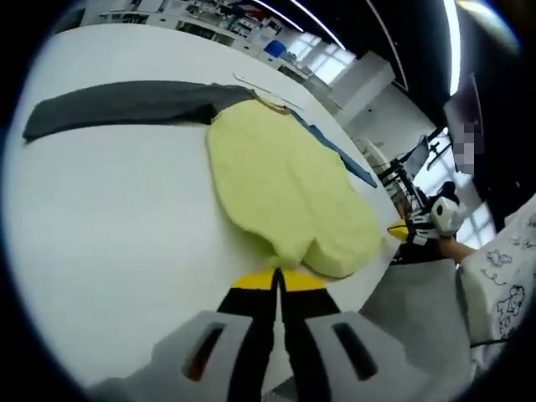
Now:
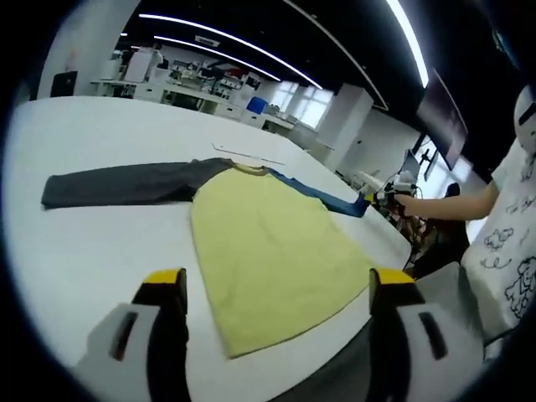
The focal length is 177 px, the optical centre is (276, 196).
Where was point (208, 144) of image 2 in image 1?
[227, 72]
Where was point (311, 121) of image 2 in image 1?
[326, 78]
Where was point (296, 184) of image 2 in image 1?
[316, 132]
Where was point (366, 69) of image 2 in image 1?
[397, 46]
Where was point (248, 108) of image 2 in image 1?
[265, 50]
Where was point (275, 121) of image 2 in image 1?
[290, 67]
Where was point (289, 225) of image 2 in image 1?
[312, 172]
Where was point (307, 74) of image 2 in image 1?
[334, 33]
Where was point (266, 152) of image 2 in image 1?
[286, 94]
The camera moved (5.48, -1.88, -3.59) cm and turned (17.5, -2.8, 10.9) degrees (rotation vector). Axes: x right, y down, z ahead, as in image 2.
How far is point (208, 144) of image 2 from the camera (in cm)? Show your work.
In image 1: (227, 72)
Lens distortion: too large to triangulate
Depth by eye: about 53.1 cm
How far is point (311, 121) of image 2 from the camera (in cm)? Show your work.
In image 1: (326, 78)
Lens distortion: too large to triangulate
Depth by eye: about 542.2 cm
